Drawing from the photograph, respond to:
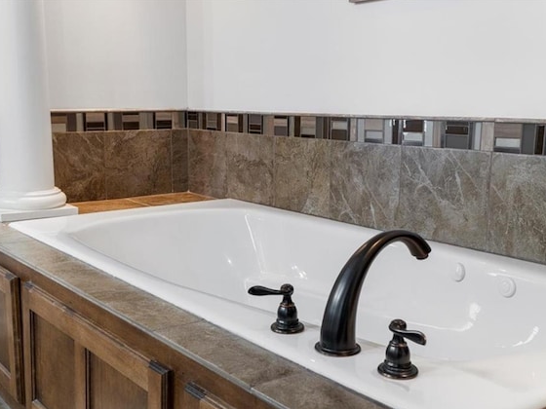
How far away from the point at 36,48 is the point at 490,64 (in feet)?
5.90

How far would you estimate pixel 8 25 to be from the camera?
2.66 metres

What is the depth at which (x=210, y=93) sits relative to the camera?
10.9 feet

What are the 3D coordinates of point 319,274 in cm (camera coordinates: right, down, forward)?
(18, 27, 259)

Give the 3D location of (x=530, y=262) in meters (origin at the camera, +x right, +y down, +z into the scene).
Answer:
(0.78, 0.17, 2.00)

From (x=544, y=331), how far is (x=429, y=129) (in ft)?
2.54

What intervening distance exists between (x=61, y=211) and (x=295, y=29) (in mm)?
1262

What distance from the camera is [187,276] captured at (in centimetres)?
271

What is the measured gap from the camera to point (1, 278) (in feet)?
7.13

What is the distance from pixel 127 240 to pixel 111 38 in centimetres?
112

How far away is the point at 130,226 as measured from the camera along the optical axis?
269cm

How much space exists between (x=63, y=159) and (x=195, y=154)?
687mm

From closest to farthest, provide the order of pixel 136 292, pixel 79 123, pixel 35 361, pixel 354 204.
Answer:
1. pixel 136 292
2. pixel 35 361
3. pixel 354 204
4. pixel 79 123

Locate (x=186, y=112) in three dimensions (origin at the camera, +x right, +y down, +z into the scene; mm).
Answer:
(-459, -490, 3498)

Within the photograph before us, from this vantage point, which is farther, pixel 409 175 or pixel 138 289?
pixel 409 175

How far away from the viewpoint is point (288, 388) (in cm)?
118

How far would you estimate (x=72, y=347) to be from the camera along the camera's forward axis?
1797mm

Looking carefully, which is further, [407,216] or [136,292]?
[407,216]

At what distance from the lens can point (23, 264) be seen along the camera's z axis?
81.6 inches

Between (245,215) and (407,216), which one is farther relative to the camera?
(245,215)

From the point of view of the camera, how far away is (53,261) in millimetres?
2046

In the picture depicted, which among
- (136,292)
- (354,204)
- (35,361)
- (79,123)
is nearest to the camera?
(136,292)

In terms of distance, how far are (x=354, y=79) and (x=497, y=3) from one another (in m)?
0.65
